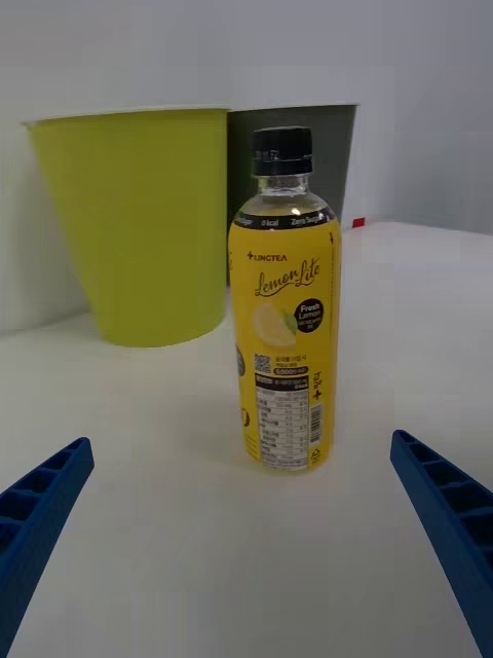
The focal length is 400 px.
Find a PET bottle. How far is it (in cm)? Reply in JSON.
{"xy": [286, 308], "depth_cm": 21.3}
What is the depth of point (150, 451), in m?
0.296
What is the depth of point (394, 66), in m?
0.769
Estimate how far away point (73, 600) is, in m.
0.199
